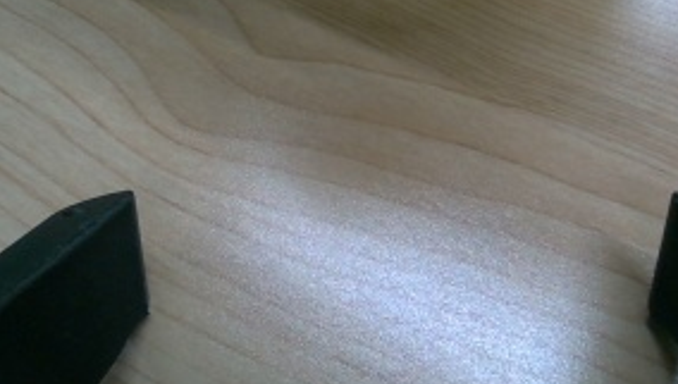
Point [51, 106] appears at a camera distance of 12.0 centimeters.
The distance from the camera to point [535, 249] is 10.4 centimeters.
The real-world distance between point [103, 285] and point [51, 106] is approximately 6.4 centimeters.
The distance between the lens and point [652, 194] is 10.8 centimeters.
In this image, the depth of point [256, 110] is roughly 11.8 centimeters.
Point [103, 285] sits 7.6 centimeters from the camera.
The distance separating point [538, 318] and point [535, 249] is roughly 1.4 centimeters.
